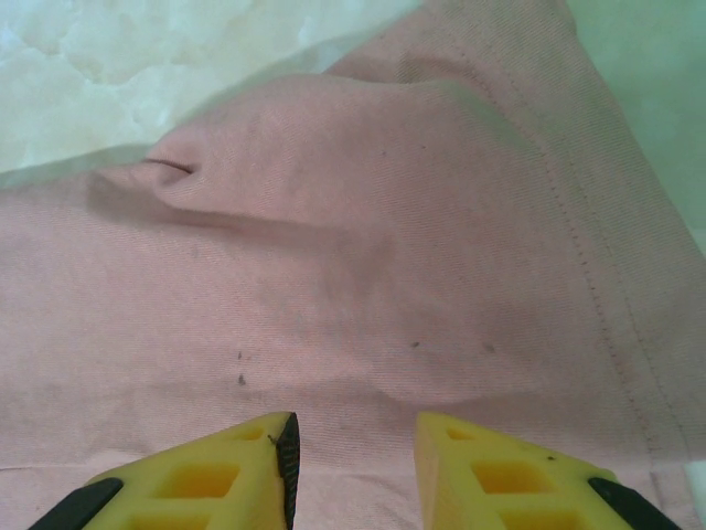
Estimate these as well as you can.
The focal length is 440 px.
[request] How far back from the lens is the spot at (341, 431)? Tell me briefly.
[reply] Estimated at 5.1 in.
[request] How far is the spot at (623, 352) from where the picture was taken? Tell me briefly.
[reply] Estimated at 4.4 in.
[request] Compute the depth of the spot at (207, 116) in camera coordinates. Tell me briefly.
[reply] I'd estimate 5.5 in.
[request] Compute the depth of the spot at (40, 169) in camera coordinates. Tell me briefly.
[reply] 6.8 in from the camera.
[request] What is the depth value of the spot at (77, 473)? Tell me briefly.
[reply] 7.1 in or so.
